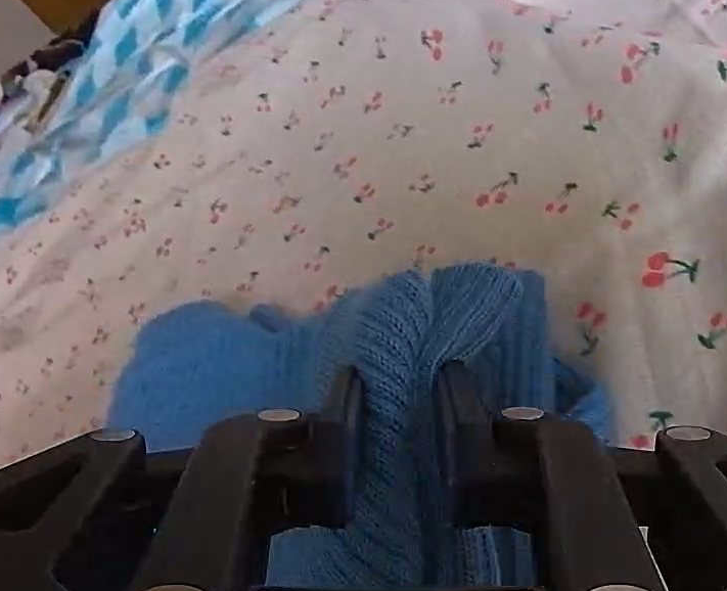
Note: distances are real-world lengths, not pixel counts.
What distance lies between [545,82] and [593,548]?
0.812 feet

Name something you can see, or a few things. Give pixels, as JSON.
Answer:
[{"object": "blue knit", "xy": [468, 308]}]

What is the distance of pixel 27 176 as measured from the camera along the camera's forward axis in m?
0.896

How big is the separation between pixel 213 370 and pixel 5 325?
0.403m

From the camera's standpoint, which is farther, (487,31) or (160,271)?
(160,271)

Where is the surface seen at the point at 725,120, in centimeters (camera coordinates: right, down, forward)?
(10.2, -4.7, 19.3)

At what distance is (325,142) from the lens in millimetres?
393

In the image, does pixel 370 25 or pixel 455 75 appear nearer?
pixel 455 75

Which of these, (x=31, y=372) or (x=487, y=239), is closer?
(x=487, y=239)

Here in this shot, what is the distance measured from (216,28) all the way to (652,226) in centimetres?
58.6

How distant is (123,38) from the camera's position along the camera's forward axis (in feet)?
3.527

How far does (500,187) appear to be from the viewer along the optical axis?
0.284 metres

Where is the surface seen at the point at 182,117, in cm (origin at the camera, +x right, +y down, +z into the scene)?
(-12.6, -12.1, 50.9)

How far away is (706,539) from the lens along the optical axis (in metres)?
0.070

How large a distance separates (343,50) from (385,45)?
0.123ft

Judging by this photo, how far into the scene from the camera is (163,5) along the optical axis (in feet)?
3.308

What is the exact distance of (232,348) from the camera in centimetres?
25.6

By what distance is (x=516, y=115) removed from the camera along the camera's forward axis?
29.8cm
